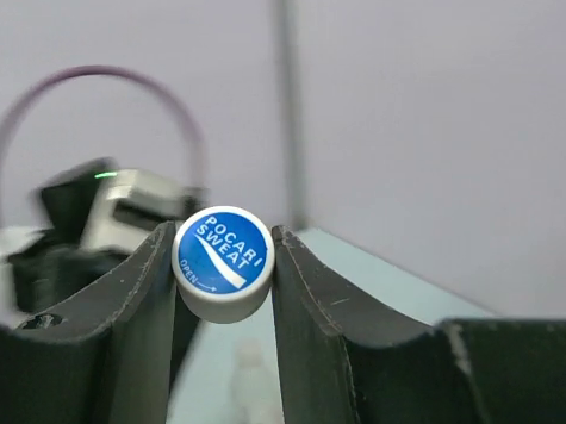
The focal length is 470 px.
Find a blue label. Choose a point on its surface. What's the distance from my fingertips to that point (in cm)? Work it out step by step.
Where the fingertips would meet: at (224, 234), depth ≈ 14.9 cm
Blue label: at (221, 249), depth ≈ 12.5 cm
Forward = object depth - fingertip depth = 12.5 - 14.9 = -2.4 cm
Right of the fingertips ≈ -0.1 cm
Down from the fingertips ≈ 0.1 cm
Distance = √(forward² + right² + down²) = √((-2.4)² + (-0.1)² + 0.1²) = 2.4 cm
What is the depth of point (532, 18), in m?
0.629
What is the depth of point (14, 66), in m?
0.765
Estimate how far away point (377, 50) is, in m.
0.860
